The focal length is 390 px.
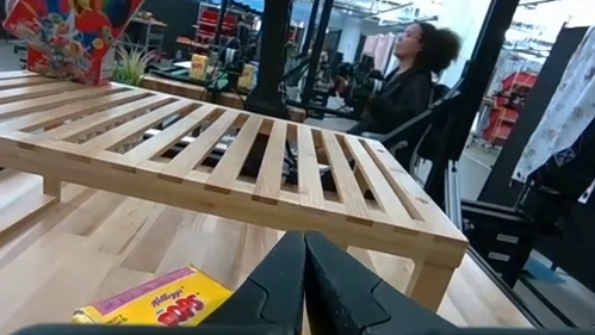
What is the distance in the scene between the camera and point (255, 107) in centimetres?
67.8

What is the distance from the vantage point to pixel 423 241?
23.4 centimetres

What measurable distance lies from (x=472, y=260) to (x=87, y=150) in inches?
23.14

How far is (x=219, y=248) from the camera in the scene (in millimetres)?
483

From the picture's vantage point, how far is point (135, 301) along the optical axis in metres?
0.180

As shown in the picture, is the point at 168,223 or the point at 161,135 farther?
the point at 168,223

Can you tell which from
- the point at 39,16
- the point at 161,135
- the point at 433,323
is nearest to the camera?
the point at 433,323

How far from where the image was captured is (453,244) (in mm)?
235

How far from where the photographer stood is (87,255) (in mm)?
399

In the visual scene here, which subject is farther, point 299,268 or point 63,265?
point 63,265

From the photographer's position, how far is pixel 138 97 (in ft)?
1.333

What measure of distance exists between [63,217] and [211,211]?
1.102ft

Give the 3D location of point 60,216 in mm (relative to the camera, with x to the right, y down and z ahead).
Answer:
(-298, 61, 461)

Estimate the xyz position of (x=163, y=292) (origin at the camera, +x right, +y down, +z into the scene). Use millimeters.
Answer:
(-68, 64, 190)

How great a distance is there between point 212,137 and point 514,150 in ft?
12.453

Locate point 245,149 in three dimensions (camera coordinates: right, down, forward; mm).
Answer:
(-43, -14, 309)

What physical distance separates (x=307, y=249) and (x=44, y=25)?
0.385m

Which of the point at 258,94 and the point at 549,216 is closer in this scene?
the point at 258,94

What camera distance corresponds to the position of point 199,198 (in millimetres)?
224

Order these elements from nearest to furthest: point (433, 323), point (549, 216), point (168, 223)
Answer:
point (433, 323) → point (168, 223) → point (549, 216)

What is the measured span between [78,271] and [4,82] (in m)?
0.190

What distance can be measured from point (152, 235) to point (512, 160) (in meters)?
3.741

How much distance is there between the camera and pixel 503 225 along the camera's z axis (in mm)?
884
